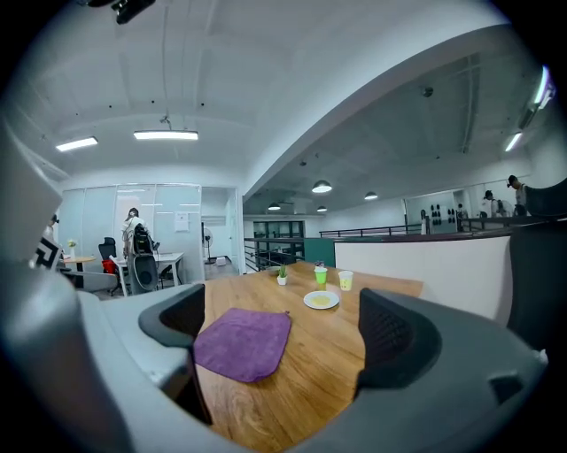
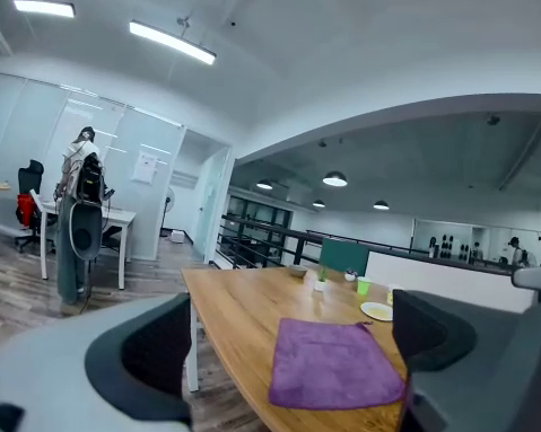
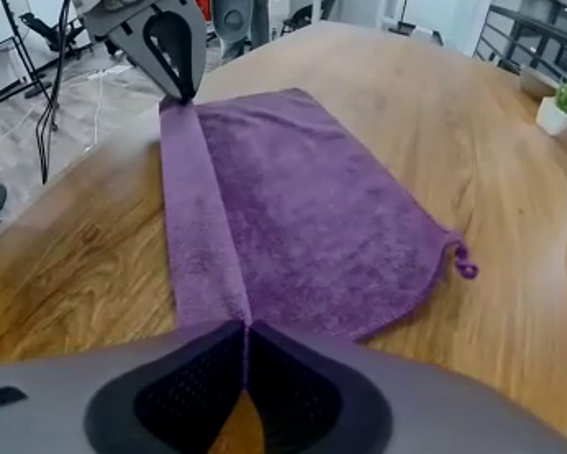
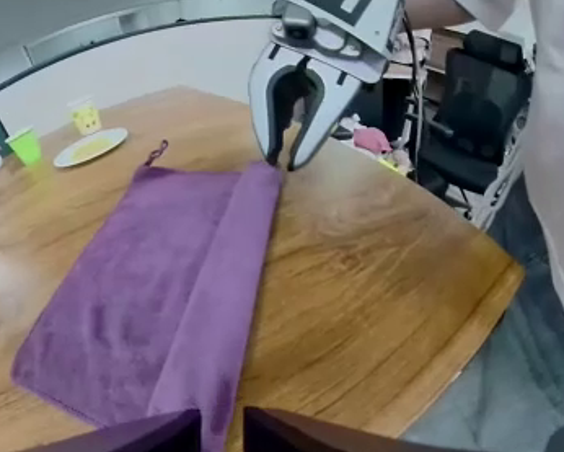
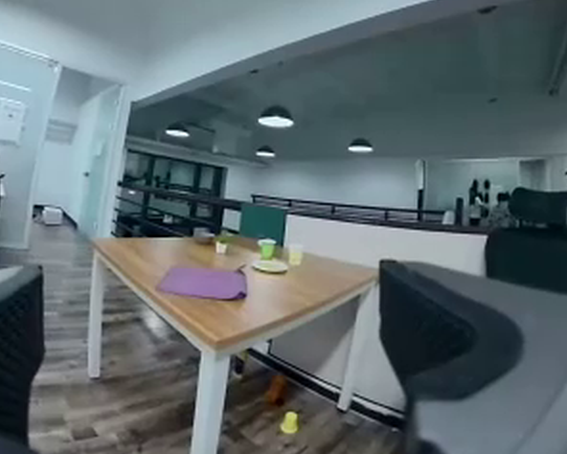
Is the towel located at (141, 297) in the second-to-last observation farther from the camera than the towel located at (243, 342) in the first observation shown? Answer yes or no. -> no
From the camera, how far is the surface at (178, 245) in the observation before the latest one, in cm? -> 20
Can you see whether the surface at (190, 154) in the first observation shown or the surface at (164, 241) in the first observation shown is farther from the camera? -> surface at (190, 154) in the first observation shown
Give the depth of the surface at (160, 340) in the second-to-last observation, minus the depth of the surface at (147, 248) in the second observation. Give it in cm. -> -245
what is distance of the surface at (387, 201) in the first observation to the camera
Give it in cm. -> 439
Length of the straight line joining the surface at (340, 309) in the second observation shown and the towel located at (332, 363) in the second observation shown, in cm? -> 31
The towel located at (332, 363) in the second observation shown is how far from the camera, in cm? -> 29
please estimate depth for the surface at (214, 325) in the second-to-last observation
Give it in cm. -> 14
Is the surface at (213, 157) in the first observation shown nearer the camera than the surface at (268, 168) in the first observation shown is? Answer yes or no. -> no
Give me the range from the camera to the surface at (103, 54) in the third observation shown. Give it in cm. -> 252
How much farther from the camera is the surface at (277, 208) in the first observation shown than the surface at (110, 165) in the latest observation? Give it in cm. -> 189
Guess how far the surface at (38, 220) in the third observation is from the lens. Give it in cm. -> 16
